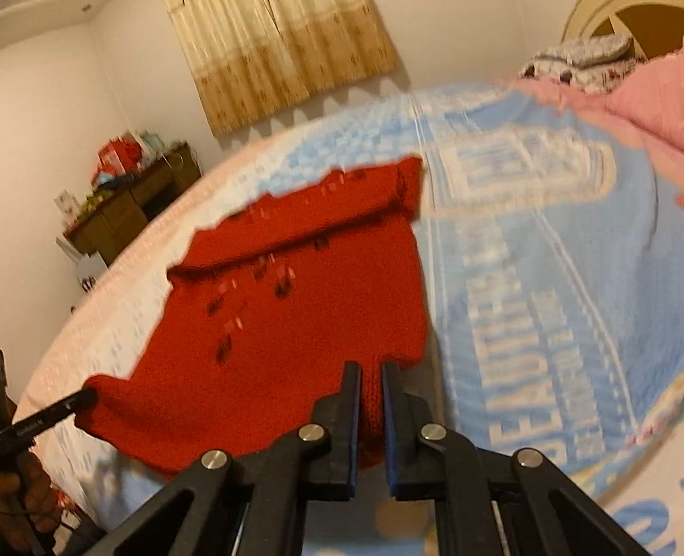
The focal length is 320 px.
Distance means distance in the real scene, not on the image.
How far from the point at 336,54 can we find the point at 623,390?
2147 mm

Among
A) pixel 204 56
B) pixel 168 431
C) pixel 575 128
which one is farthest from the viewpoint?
pixel 204 56

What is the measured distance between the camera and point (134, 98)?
1957mm

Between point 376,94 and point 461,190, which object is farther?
point 376,94

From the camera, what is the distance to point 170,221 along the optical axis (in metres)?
0.763

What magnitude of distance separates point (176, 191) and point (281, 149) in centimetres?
158.2

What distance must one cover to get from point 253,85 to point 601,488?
7.828ft

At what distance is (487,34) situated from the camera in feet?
4.517

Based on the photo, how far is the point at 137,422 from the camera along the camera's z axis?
22.5 cm

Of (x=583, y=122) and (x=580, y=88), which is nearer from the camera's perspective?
(x=583, y=122)

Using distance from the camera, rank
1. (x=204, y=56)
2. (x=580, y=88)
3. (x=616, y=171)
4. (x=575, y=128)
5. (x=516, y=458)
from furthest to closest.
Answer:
(x=204, y=56), (x=580, y=88), (x=575, y=128), (x=616, y=171), (x=516, y=458)

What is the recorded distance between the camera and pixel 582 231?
8.87 inches

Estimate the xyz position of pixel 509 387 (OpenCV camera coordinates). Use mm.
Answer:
(99, 65, 162)

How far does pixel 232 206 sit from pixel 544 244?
23.76 inches

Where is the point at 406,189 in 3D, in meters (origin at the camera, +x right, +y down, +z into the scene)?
(0.077, -0.108, 0.369)

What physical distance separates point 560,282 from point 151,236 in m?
0.851

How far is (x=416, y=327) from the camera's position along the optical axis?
0.698ft

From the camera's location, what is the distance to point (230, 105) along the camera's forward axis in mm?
1942

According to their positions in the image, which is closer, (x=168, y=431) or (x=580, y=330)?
(x=580, y=330)

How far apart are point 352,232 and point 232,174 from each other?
0.741 metres

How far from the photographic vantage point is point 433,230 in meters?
0.312

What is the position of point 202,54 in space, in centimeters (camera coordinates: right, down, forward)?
(-104.1, -161.0, 169.0)

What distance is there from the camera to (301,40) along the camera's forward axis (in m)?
1.608
